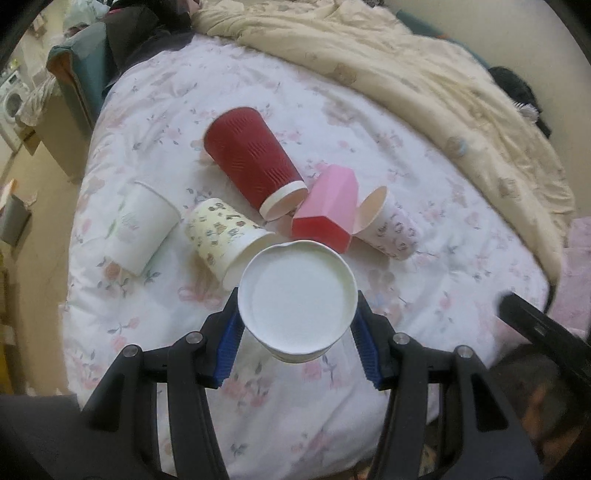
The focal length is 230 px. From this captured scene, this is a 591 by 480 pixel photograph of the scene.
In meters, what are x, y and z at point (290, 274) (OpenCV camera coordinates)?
(-0.003, 0.016, 0.096)

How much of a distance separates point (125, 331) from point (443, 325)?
14.61 inches

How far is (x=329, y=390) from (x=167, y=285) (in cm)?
19.7

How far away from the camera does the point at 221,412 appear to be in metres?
0.158

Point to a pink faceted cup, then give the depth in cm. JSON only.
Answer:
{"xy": [327, 211], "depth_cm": 21.1}

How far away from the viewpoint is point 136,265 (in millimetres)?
180

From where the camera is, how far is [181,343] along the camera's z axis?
71 millimetres

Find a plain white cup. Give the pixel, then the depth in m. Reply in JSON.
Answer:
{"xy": [142, 229], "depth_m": 0.180}

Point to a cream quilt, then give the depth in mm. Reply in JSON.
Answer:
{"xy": [425, 74], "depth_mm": 467}

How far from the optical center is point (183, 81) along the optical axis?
1.170 ft

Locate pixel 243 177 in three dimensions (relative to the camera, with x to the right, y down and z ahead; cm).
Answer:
(-5.7, -6.4, 23.2)

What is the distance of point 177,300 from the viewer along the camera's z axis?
20.2 centimetres

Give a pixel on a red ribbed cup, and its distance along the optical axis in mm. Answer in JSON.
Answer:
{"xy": [255, 166], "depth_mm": 226}

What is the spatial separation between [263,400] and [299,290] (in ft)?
0.518

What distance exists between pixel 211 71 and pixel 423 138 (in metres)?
0.482

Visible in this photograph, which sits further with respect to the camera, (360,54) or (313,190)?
(360,54)

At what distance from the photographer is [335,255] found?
0.099m

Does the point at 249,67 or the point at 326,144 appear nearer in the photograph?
the point at 326,144

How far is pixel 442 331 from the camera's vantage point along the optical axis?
0.227m

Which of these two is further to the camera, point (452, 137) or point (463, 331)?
point (452, 137)

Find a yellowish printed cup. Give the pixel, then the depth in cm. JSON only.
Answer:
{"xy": [225, 236], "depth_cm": 18.1}

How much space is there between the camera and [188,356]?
0.065 m

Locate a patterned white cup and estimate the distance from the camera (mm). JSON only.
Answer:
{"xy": [388, 231], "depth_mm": 227}
